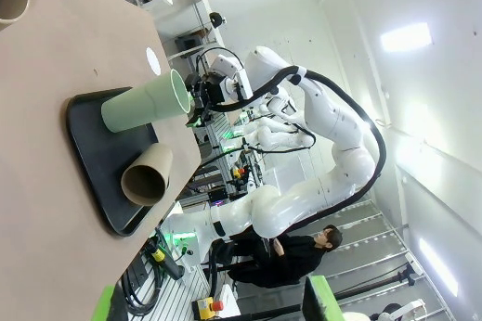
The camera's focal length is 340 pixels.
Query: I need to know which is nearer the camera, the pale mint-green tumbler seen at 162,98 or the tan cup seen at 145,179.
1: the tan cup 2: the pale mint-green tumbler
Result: 2: the pale mint-green tumbler
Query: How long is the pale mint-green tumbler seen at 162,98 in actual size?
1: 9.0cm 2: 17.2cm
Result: 2: 17.2cm
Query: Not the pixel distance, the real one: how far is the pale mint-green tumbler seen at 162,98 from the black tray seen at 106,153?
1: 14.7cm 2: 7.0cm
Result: 1: 14.7cm
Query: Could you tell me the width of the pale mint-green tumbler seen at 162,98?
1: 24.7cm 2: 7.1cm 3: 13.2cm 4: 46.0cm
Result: 2: 7.1cm
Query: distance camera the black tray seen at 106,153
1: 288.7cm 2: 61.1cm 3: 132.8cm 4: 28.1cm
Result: 2: 61.1cm
